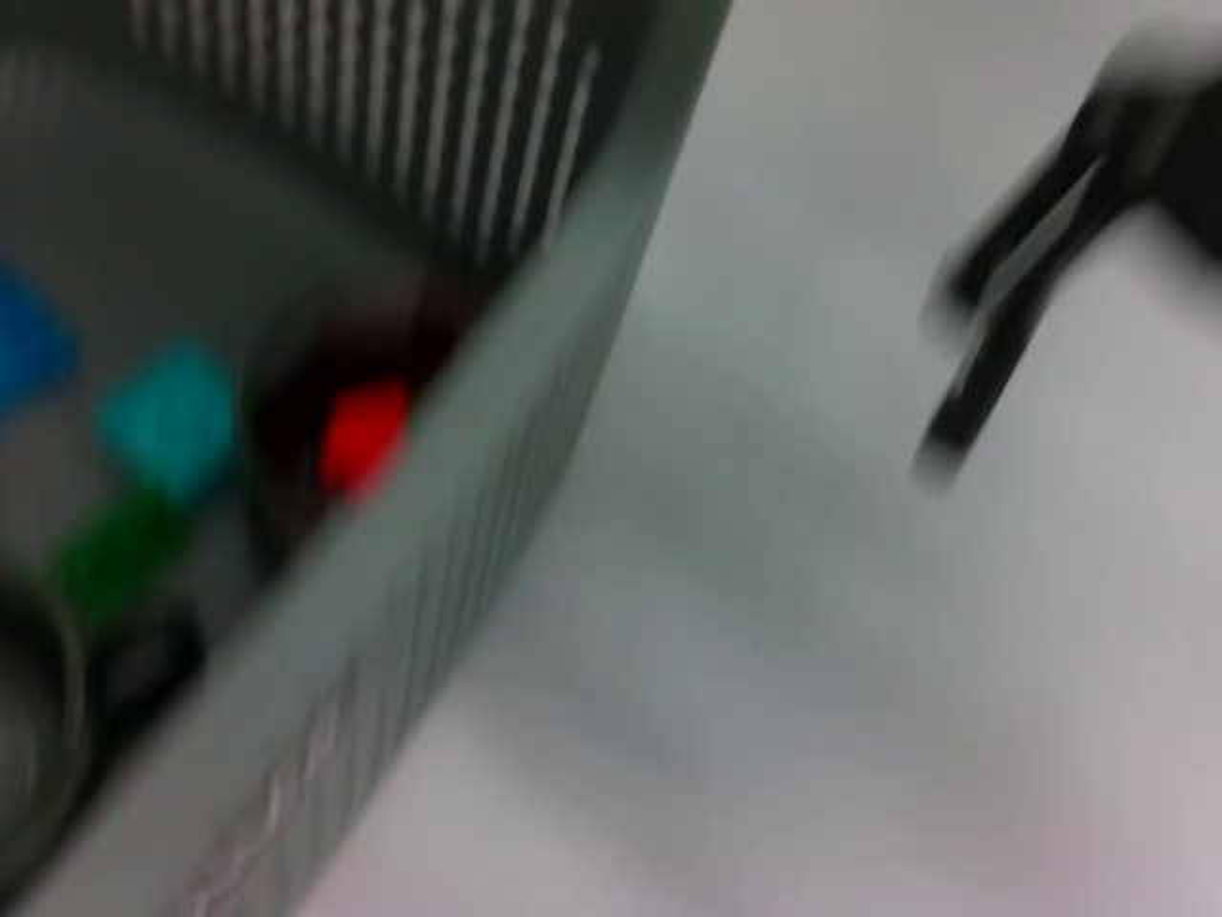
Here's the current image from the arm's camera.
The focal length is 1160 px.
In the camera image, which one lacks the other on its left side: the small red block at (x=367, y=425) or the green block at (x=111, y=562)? the green block
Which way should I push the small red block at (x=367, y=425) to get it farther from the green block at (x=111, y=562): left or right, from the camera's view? right
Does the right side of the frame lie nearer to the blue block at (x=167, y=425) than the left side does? no
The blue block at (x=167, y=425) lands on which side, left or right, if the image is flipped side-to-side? right
